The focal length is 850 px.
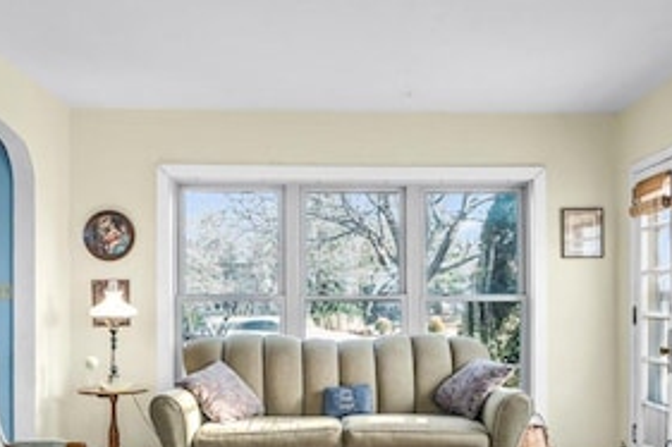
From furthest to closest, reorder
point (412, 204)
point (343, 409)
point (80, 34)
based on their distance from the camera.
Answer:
point (412, 204), point (343, 409), point (80, 34)

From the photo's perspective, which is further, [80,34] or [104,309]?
[104,309]

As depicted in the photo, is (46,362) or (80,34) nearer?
(80,34)

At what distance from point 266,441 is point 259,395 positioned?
2.29ft

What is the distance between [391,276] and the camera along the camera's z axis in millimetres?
6709

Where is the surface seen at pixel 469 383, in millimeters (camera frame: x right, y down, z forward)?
(886, 1060, 5511)

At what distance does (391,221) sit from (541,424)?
6.47 ft

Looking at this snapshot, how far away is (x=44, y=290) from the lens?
581cm

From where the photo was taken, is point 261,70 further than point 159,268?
No

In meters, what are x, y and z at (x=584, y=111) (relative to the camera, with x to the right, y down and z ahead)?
(1.88, -0.84, 6.42)

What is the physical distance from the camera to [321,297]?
262 inches

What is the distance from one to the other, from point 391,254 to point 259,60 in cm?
217

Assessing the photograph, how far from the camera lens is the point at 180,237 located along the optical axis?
6690mm

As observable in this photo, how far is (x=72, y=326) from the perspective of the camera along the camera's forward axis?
6.27 meters

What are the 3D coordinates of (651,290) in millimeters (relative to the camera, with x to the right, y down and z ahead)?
(2218, 473, 5857)

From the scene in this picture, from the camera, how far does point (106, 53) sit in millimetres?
5059

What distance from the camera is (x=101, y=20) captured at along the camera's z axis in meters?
4.48

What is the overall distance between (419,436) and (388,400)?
2.34ft

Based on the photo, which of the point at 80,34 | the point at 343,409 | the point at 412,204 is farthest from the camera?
the point at 412,204

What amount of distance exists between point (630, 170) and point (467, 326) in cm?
170

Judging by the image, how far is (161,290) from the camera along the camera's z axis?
6.31 m

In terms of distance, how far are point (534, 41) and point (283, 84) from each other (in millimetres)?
1734

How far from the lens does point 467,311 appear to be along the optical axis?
667 centimetres
